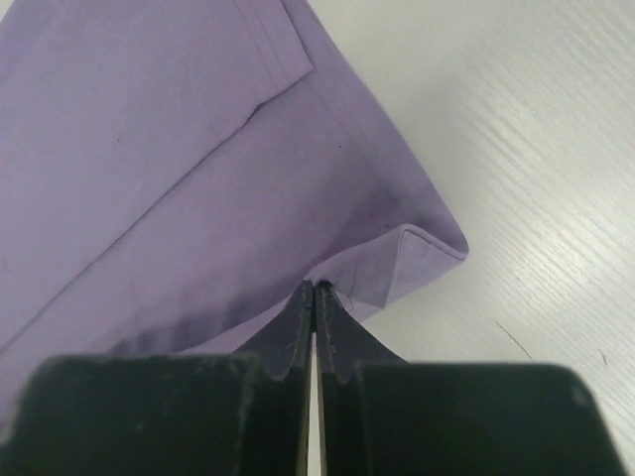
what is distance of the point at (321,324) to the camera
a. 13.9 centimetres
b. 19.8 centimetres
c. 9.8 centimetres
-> c. 9.8 centimetres
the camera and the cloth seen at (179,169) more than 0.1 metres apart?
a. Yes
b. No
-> a. Yes
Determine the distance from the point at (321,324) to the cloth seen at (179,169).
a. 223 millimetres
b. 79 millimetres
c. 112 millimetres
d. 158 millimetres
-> d. 158 millimetres
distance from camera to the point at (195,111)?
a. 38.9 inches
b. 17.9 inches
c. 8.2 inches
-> c. 8.2 inches
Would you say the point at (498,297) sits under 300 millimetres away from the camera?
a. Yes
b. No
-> a. Yes
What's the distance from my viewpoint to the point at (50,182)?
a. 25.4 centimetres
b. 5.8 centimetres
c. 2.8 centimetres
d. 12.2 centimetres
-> a. 25.4 centimetres
